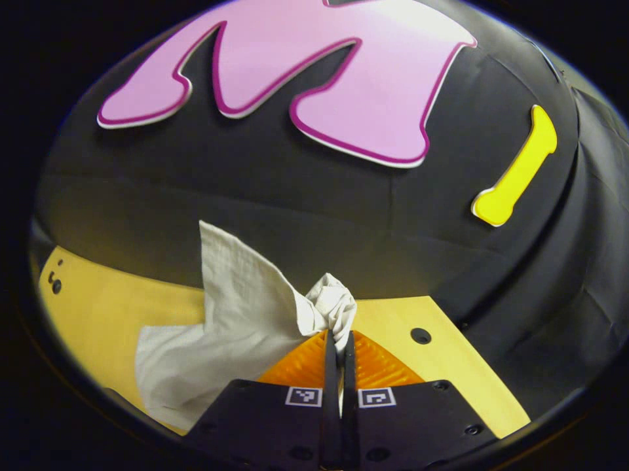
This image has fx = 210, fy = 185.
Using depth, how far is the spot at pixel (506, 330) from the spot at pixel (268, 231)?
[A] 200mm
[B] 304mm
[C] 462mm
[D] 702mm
D
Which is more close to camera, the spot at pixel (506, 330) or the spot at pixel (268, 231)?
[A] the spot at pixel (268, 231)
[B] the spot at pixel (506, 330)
A
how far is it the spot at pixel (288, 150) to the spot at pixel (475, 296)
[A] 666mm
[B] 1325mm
A
